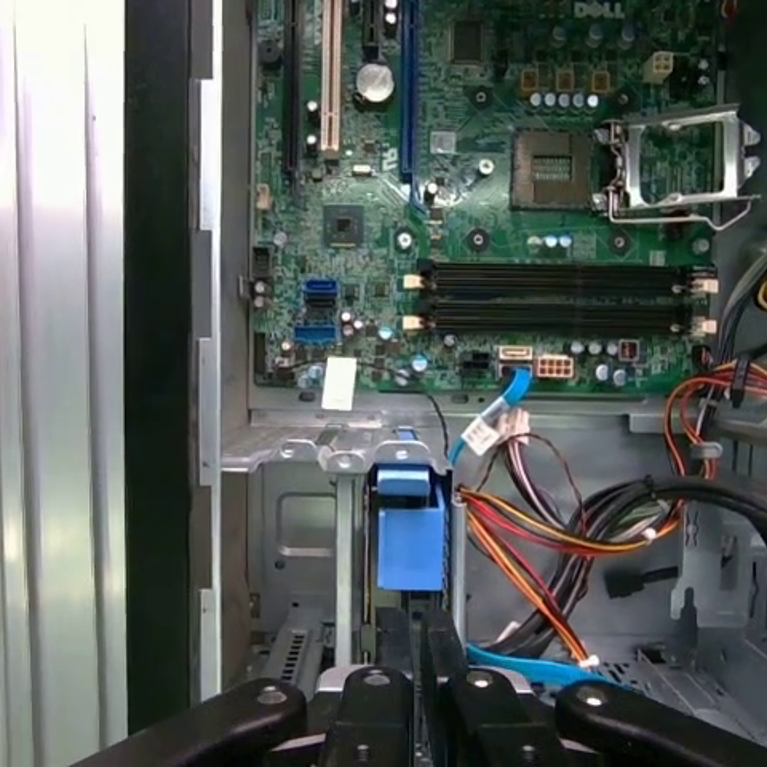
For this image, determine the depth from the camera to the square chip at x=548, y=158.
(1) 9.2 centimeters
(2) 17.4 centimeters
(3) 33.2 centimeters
(3)
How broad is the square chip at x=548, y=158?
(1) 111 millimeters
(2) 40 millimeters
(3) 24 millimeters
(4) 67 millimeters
(2)
